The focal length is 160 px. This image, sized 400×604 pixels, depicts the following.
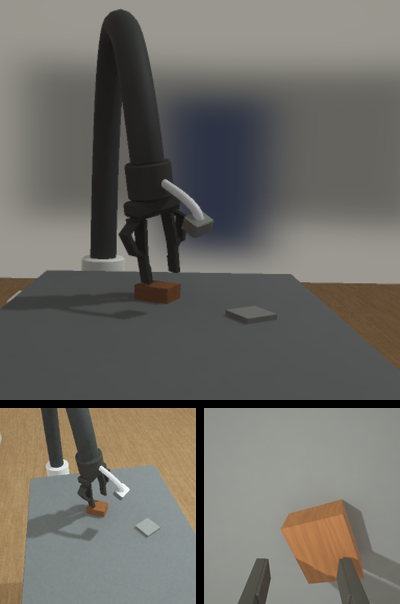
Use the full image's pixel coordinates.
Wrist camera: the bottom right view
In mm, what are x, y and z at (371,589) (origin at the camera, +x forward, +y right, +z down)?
(163, 70, 84)

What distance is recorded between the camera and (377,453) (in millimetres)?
107

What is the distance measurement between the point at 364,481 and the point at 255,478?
86 mm

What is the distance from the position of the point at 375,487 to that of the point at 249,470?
0.324 feet

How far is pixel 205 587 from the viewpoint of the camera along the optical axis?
225mm

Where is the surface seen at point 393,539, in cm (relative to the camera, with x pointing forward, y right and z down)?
(13.3, 7.5, 2.8)

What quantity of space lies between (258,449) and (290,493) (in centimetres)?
4.1

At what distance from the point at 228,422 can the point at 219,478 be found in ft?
0.154

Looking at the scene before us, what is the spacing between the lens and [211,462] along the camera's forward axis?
0.135 meters

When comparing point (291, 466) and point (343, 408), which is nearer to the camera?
point (343, 408)

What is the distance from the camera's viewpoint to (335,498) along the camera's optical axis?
0.417 feet

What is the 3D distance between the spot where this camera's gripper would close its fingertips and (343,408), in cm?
11.3

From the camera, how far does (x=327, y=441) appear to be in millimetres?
110

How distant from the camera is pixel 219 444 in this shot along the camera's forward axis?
0.414ft

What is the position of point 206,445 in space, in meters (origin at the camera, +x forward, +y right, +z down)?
(0.129, -0.076, -0.048)

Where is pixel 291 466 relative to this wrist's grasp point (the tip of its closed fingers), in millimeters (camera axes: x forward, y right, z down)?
(1, -10, -78)

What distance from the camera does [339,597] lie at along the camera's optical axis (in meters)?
0.179

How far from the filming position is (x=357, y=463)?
0.369 ft

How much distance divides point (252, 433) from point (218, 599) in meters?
0.234

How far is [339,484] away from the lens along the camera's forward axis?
0.121m
